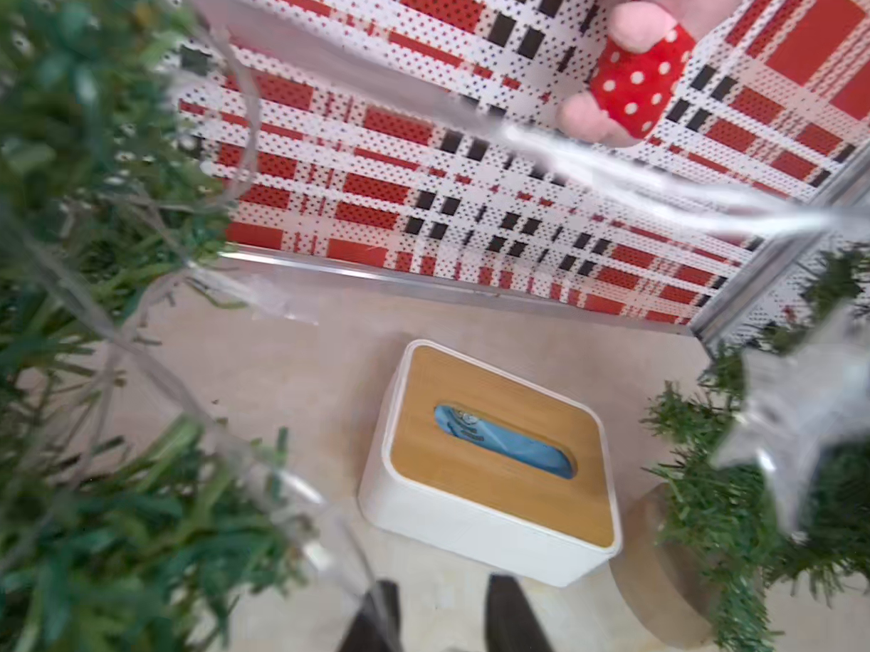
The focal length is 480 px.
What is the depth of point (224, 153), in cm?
42.8
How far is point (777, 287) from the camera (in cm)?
67.6
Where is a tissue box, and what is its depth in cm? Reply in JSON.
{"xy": [449, 492], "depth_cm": 30.5}
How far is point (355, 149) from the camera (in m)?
0.455
